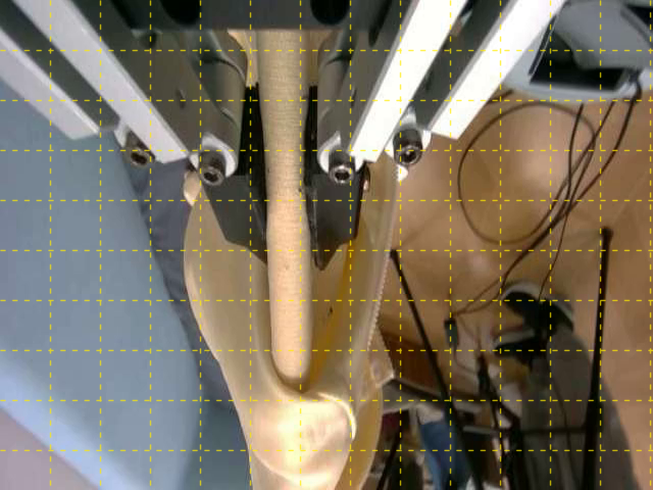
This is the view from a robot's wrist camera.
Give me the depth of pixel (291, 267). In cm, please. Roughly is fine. Somewhere near 12 cm.
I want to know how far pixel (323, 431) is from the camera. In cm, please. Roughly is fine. Close to 15 cm.
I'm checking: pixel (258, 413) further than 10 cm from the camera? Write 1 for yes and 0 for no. 1
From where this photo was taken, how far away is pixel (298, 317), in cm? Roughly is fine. About 13 cm.
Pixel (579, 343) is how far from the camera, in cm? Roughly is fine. It's roughly 118 cm from the lens.
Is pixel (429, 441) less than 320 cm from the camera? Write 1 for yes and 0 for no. 1
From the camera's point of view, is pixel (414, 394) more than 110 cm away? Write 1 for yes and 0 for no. 1
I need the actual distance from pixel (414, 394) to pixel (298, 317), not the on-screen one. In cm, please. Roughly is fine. Estimated: 150 cm.
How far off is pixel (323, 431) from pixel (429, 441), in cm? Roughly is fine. roughly 166 cm
